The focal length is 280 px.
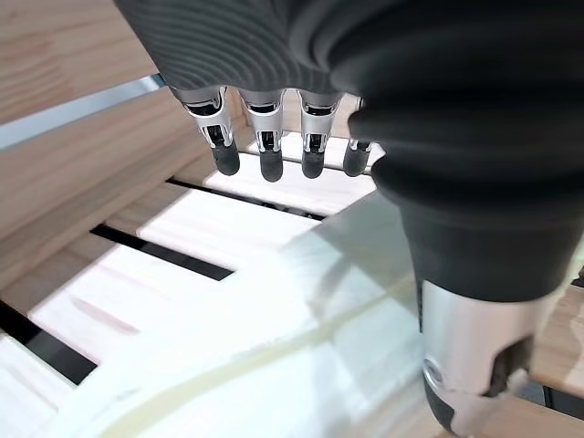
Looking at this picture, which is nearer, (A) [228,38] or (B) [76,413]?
(A) [228,38]

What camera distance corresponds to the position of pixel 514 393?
5.07 inches

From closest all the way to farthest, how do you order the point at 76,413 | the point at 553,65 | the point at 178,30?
the point at 553,65, the point at 178,30, the point at 76,413

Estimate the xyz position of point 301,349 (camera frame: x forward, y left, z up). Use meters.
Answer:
(0.144, -0.001, -0.057)

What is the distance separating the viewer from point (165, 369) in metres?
0.139

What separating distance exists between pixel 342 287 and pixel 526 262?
114mm

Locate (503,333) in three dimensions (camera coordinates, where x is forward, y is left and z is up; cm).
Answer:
(6.5, -4.6, -2.2)

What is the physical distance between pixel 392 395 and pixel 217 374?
0.082 metres

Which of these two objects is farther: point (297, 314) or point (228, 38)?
point (297, 314)

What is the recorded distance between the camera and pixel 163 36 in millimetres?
67

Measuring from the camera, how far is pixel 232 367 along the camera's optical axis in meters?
0.142

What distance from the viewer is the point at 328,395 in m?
0.131

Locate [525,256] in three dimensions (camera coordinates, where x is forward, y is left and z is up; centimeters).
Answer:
(5.4, -4.2, -0.4)

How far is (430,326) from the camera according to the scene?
75 mm

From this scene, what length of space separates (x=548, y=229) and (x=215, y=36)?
78 mm

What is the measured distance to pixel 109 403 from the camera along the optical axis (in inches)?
5.01

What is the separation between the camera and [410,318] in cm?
15.1

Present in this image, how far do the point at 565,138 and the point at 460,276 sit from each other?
0.030m

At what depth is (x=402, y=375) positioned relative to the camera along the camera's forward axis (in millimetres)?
135

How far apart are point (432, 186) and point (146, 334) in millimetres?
162

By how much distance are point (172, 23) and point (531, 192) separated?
0.257ft

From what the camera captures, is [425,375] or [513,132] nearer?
[513,132]

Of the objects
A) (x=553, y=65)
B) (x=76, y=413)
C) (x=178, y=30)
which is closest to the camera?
(x=553, y=65)
